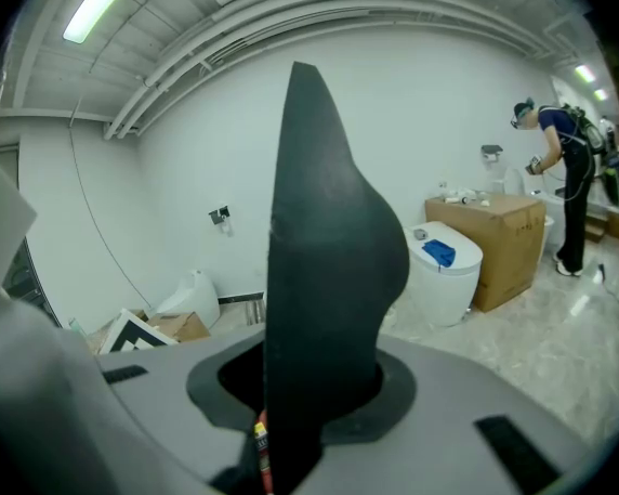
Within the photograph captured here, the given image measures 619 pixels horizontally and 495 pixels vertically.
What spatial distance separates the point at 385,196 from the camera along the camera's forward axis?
1.320 meters

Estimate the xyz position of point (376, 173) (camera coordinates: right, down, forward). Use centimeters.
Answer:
(56.9, -62.2, 126.3)

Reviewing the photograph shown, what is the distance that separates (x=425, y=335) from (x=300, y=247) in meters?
1.182

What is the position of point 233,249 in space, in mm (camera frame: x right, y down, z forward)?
(-802, 27, 1628)

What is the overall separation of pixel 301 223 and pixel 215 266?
1.981 meters

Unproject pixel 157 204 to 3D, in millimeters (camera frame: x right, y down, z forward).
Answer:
(-1863, -515, 1527)

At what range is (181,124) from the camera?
3.967 ft

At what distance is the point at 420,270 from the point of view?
879 mm

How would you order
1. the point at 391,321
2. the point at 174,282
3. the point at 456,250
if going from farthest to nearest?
the point at 174,282 → the point at 391,321 → the point at 456,250

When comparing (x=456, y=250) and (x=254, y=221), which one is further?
(x=254, y=221)

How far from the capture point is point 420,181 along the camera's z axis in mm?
1235

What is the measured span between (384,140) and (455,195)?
73.1cm

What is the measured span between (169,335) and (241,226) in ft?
3.622

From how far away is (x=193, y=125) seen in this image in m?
1.215

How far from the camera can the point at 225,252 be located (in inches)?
64.83

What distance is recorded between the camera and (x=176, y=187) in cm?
144.5

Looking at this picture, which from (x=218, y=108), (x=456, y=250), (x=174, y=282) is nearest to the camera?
(x=456, y=250)

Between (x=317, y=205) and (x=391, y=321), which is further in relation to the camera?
(x=391, y=321)

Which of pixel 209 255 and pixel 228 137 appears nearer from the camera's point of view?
pixel 228 137

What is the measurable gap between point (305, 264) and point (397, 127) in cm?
164.5

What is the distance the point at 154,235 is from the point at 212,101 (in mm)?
1760

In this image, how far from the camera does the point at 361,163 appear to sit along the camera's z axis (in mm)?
1247

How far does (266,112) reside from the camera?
116.2 centimetres
